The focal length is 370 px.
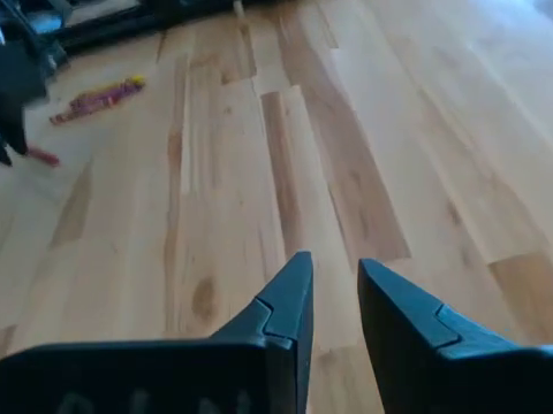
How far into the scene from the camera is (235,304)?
270 mm

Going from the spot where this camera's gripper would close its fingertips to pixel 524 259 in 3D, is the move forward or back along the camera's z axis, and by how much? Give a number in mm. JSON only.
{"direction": "forward", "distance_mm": 123}

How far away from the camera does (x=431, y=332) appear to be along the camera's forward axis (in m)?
0.062

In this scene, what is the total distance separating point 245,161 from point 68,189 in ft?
0.625

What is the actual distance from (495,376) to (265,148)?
32.6 cm

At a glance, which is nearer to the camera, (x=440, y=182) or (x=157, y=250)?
(x=440, y=182)

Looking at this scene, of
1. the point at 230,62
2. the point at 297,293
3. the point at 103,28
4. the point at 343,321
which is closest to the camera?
the point at 297,293

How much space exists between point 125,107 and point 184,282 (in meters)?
0.272

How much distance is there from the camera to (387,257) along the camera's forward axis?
0.259 metres

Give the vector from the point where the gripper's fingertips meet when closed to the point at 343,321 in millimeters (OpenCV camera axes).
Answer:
(24, 56, 133)

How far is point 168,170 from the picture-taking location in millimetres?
375

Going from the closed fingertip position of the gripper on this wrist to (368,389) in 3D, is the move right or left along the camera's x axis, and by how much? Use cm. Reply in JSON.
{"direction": "right", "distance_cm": 3.4}

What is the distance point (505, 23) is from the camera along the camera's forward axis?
37.6 cm

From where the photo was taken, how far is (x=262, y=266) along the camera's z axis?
28.3cm

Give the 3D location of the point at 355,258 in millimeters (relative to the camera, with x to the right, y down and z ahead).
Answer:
(57, 37, 265)

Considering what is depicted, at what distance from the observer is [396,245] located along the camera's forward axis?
0.262 m

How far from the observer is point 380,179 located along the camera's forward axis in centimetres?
30.0

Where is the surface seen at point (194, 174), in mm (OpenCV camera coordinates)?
(-77, -31, 362)

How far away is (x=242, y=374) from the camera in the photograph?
3.6 centimetres

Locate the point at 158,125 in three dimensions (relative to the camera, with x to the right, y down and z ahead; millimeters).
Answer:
(-130, -90, 425)

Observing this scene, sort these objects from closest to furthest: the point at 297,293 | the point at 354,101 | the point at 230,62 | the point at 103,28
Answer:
the point at 297,293 < the point at 354,101 < the point at 230,62 < the point at 103,28

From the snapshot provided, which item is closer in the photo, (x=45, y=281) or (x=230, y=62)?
(x=45, y=281)

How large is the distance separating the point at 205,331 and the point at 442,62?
1.101 ft

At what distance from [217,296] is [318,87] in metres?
0.239

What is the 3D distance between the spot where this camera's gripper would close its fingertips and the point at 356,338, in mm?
144

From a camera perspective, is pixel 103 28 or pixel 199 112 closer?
pixel 199 112

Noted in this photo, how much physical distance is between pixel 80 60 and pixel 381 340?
633 mm
